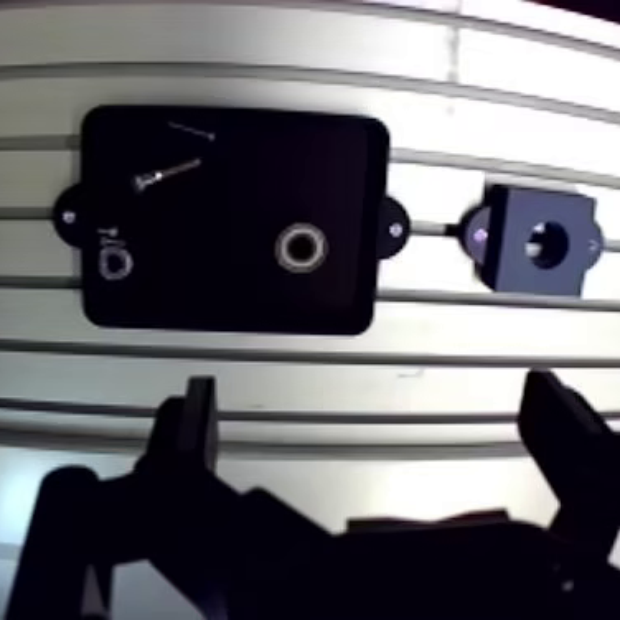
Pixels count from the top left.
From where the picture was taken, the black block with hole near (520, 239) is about 41.3 cm away.
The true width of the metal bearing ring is 3.4 cm.
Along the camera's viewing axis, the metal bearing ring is 42.4 cm out.
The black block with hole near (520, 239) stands 2.6 cm high.
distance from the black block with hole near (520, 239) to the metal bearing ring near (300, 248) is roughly 15.4 cm
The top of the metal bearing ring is 1.7 cm above the work surface.
